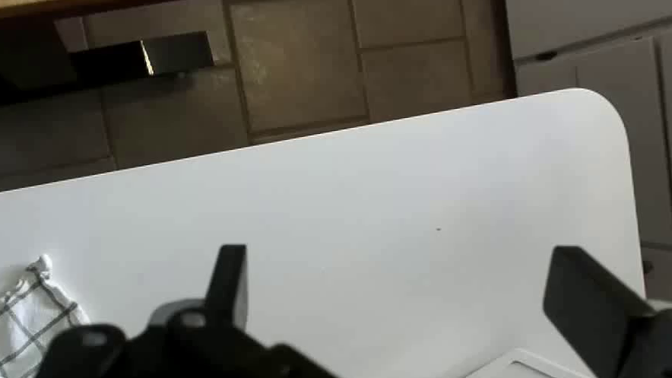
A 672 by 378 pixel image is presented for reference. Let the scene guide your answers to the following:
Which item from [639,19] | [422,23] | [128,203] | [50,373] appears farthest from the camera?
[422,23]

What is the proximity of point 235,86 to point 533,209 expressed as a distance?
828mm

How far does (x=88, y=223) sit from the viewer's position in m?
0.499

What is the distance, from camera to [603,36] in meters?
1.212

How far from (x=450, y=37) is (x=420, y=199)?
1.011 meters

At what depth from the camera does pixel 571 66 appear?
51.51 inches

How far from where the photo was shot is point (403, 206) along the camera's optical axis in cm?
62.1

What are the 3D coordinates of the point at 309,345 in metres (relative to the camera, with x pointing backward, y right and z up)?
(-0.584, -0.029, -0.166)

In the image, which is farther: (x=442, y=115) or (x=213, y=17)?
(x=213, y=17)

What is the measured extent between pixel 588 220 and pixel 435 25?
36.41 inches

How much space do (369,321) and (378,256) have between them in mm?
72

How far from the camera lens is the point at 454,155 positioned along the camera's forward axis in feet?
2.111

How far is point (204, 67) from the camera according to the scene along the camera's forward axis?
121.2cm

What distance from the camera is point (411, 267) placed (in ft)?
2.060

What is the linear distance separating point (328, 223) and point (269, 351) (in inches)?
19.41

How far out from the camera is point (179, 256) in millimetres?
531

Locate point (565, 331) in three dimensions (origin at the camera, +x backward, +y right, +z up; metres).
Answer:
(-0.154, 0.061, -0.038)

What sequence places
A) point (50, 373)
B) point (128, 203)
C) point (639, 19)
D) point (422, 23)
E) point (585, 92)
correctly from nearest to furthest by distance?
point (50, 373), point (128, 203), point (585, 92), point (639, 19), point (422, 23)

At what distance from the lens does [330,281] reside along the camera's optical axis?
59.2cm

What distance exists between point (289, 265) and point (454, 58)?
111.0cm

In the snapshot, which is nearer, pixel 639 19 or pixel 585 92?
pixel 585 92

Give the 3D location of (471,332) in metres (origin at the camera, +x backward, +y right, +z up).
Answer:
(-0.660, 0.156, -0.168)

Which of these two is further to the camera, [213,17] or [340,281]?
[213,17]
